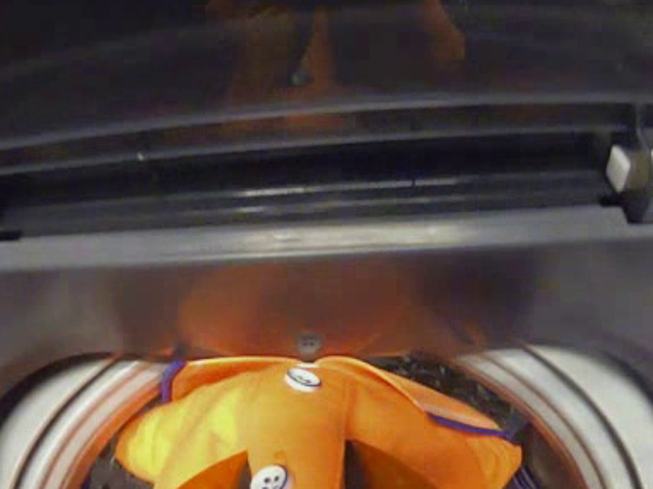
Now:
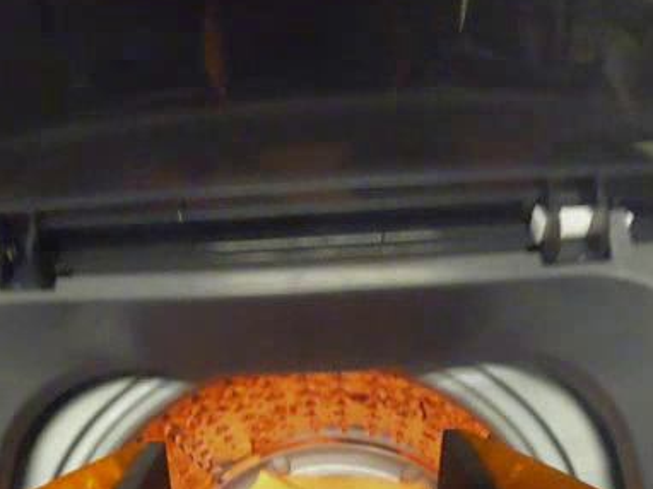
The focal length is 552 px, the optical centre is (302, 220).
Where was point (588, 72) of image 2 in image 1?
out of view
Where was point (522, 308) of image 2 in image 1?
[589, 278]
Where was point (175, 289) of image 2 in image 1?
[139, 254]
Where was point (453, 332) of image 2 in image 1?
[502, 307]
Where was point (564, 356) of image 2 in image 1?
[638, 339]
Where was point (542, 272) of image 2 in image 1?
[621, 232]
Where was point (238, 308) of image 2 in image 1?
[222, 279]
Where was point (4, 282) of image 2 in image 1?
out of view
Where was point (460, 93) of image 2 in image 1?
out of view
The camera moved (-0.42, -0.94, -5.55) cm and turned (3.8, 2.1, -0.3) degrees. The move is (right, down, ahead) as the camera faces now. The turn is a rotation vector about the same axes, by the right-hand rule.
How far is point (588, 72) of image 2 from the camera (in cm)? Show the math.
In image 1: out of view, so can't triangulate
Depth ≈ 17.3 cm
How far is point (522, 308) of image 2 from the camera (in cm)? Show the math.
In image 1: (589, 278)
Lens distortion: too large to triangulate
Depth ≈ 21.3 cm
